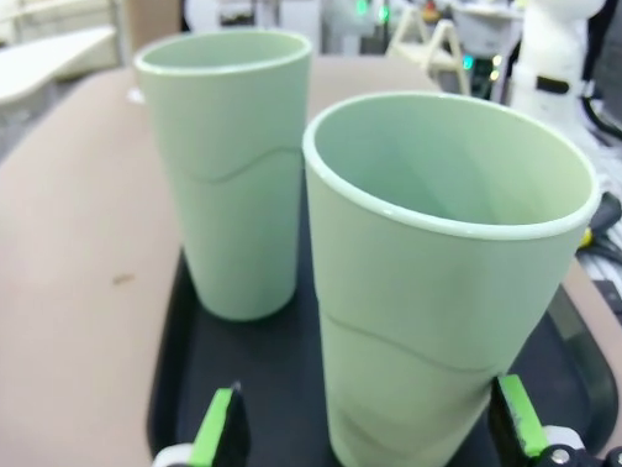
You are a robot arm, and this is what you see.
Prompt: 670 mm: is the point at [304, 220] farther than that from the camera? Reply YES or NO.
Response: NO.

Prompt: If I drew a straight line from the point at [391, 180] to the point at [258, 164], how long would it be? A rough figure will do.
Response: About 66 mm.

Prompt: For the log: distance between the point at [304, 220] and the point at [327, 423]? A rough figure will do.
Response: About 181 mm.

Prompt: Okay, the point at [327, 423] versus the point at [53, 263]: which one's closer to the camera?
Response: The point at [327, 423].

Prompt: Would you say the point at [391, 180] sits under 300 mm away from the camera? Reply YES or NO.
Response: YES.

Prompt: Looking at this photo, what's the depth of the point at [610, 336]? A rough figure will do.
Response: About 259 mm.

